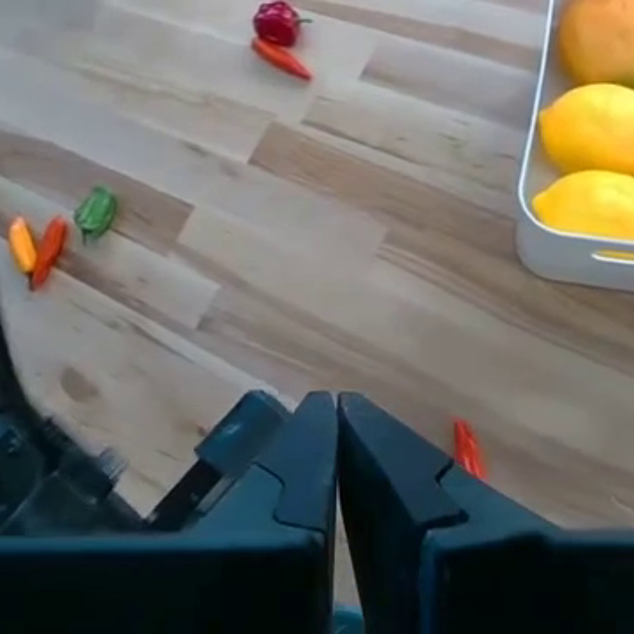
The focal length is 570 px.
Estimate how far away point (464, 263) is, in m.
0.357
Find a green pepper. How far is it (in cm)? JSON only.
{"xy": [95, 212], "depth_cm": 42.4}
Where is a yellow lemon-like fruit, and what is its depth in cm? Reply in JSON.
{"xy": [601, 124], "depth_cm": 30.6}
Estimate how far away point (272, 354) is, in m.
0.372
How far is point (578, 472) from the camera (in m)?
0.310
